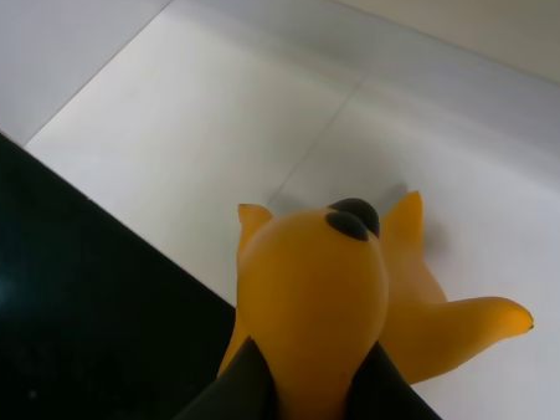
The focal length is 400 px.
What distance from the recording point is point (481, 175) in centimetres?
20.7

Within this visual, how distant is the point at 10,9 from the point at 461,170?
10.25 inches

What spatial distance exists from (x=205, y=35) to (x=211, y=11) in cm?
2.4

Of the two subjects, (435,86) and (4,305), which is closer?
(435,86)

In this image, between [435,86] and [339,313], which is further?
[435,86]

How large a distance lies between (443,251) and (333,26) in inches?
6.64

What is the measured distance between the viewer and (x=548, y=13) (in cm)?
19.5

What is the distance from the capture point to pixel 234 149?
238mm

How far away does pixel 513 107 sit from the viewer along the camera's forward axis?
222mm

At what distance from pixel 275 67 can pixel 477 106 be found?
12.6cm

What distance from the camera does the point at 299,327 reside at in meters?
0.08

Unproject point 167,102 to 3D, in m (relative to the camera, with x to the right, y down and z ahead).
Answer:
(-0.073, -0.070, 0.262)

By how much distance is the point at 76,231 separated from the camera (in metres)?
0.34

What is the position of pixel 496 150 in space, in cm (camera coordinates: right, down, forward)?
(11.6, -3.2, 21.2)

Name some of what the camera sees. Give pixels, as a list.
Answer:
- orange toy (324, 288)

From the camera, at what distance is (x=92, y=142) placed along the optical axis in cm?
25.6

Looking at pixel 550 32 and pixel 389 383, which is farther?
pixel 550 32

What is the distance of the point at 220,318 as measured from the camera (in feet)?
0.95
